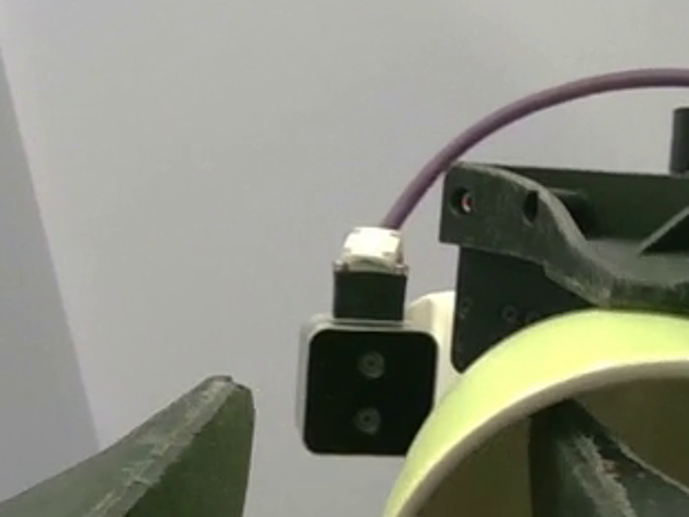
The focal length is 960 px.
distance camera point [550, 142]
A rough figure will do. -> That's 76 cm.
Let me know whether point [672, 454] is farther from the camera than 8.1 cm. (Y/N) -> Y
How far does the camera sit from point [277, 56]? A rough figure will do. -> Estimated at 83 cm.
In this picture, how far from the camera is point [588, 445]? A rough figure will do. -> About 11 cm.
